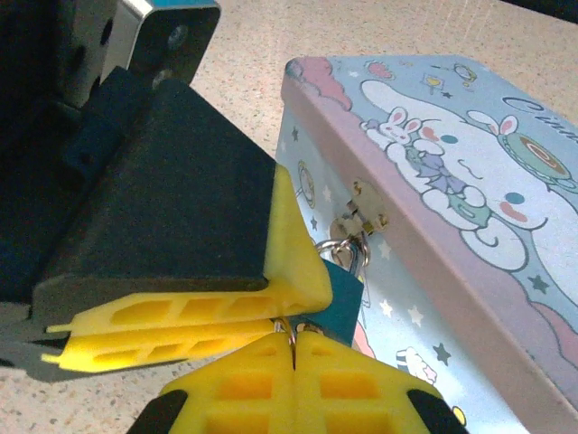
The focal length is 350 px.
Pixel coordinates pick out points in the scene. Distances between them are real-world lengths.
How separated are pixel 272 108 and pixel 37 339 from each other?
26.5cm

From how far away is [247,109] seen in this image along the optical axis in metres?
0.29

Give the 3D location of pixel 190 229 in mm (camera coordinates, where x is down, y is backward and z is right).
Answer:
(2, -64, -18)

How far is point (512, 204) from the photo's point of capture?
0.398 feet

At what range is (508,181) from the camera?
13.0cm

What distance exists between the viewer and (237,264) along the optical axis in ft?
0.21

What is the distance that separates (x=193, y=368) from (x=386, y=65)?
175 millimetres

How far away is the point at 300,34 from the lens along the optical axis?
0.39 m

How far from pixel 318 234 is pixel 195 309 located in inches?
4.15

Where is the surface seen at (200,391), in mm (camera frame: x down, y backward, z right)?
(31, -64, -16)

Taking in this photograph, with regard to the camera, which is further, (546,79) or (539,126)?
(546,79)

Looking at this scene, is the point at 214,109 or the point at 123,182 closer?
the point at 123,182

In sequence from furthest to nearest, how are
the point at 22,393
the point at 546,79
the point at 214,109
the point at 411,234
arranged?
1. the point at 546,79
2. the point at 22,393
3. the point at 411,234
4. the point at 214,109

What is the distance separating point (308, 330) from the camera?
98 millimetres

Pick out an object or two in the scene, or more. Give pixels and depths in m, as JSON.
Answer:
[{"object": "thin metal key", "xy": [292, 339], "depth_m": 0.088}, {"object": "padlock", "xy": [348, 294], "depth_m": 0.107}]

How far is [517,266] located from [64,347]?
117 millimetres

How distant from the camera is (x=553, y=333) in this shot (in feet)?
0.30

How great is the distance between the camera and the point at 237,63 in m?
0.34
